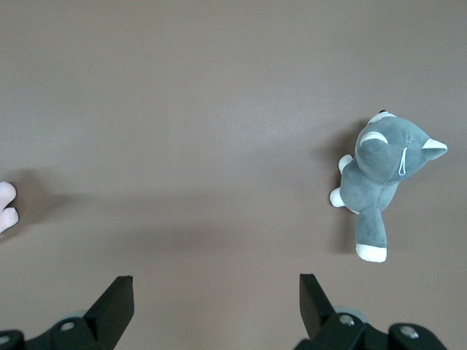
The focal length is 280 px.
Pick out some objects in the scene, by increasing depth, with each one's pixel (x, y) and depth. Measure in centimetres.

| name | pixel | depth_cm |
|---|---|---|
| gray plush toy | [390, 149] | 45.1 |
| white plush toy | [9, 216] | 57.7 |

